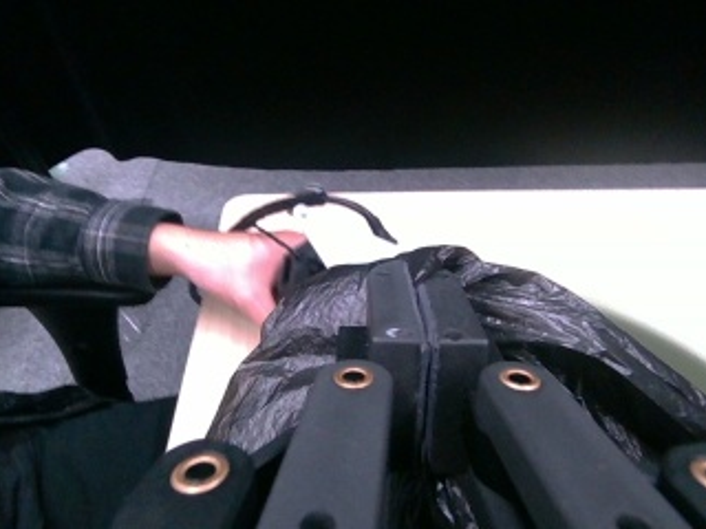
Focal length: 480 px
Is the camera closer to the point at (680, 340) than to the point at (325, 384)? (yes/no) -> no
Can you tell how far the point at (565, 173) is from the camera? Use m. Round it. -> 1.39
How far away from the viewer does the point at (232, 327) sit? Use m. Round it. -> 0.43
I need to know: is the point at (323, 142) over 0.8 m from the camera? (yes/no) -> yes
